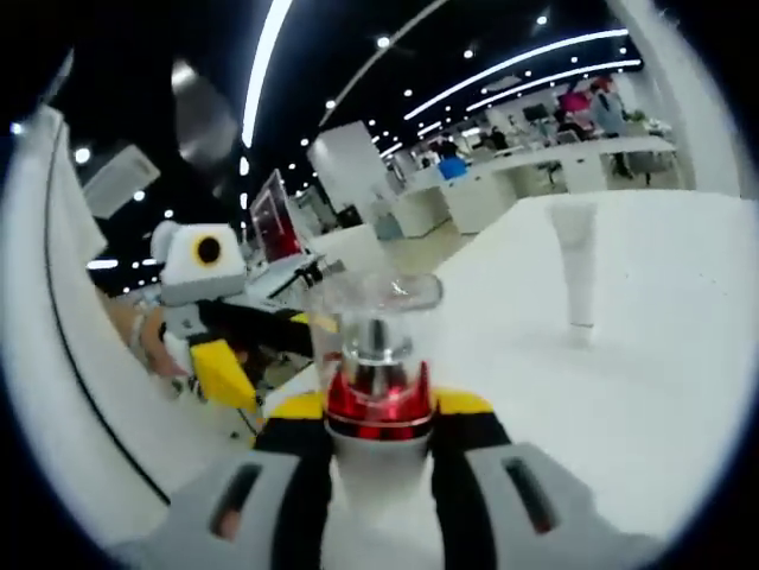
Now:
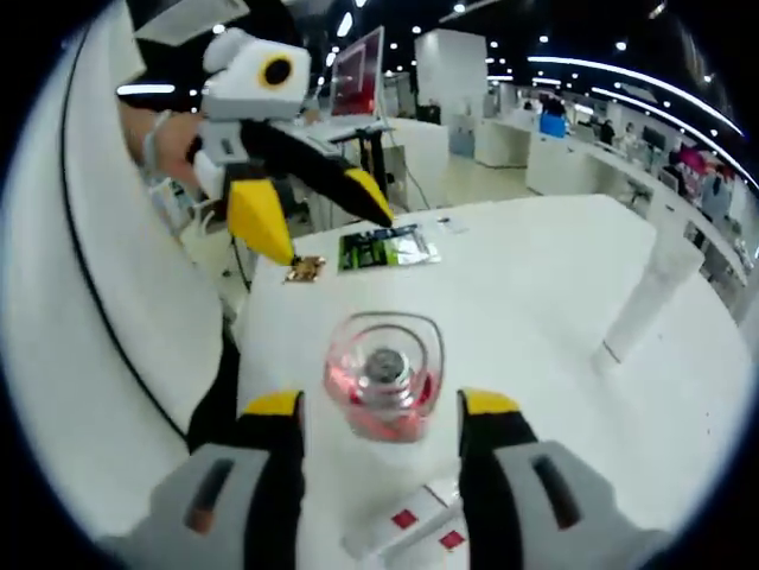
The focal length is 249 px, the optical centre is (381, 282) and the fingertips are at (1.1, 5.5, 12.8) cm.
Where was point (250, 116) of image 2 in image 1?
[204, 298]
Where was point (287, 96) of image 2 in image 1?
[225, 271]
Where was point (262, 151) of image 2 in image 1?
[222, 325]
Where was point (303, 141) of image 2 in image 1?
[253, 307]
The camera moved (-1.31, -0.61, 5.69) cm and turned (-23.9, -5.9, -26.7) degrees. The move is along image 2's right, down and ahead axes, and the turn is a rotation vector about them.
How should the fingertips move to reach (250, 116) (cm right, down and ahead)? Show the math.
Same point in image 1: (204, 298)
Lens distortion: too large to triangulate
Depth ≈ 13.3 cm
Right of the camera ≈ -9.5 cm
Down from the camera ≈ -12.1 cm
From the fingertips = (right, down, depth) - fingertips = (-9.5, -12.1, 13.3) - (1.1, 5.5, 12.8) = (-10.6, -17.6, 0.5) cm
Would closing now pinch that exact spot? no
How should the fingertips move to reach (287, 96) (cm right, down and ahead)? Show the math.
Same point in image 1: (225, 271)
Lens distortion: too large to triangulate
Depth ≈ 13.8 cm
Right of the camera ≈ -7.0 cm
Down from the camera ≈ -13.9 cm
From the fingertips = (right, down, depth) - fingertips = (-7.0, -13.9, 13.8) - (1.1, 5.5, 12.8) = (-8.1, -19.4, 1.0) cm
Would closing now pinch that exact spot? no
